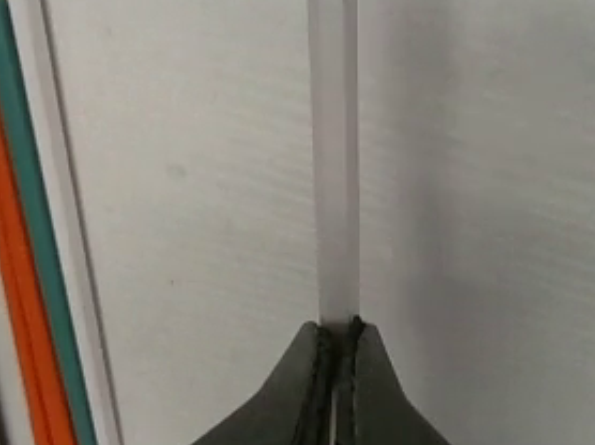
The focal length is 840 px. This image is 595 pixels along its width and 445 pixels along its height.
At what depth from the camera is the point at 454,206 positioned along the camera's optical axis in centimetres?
18.8

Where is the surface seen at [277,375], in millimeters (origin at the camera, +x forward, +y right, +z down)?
(116, -3, 21)

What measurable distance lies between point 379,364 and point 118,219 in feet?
0.37

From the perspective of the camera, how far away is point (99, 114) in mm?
206

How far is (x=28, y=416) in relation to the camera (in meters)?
0.24

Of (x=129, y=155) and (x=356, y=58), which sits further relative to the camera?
(x=129, y=155)

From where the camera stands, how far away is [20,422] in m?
0.24

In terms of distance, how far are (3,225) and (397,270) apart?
0.331ft

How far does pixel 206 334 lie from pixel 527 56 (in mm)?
105

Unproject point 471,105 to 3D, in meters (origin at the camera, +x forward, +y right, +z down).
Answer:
(0.180, 0.038, -0.025)

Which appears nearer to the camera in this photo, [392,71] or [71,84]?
[392,71]

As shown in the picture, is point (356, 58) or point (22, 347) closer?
point (356, 58)

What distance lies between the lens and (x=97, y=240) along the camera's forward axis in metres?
0.22

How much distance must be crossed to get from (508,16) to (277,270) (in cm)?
8.0

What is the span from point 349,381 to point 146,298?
11.5cm

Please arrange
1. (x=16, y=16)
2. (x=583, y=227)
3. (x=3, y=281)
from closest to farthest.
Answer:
(x=583, y=227) → (x=16, y=16) → (x=3, y=281)

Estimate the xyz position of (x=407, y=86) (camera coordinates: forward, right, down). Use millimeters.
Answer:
(182, 24, -30)

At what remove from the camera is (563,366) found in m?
0.19

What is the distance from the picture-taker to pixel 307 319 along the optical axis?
20.7 cm

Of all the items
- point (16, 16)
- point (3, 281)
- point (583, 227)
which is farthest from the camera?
point (3, 281)

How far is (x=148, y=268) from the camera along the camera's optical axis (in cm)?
21.5

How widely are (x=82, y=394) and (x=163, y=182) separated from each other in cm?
6.6

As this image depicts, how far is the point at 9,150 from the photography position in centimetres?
21.3
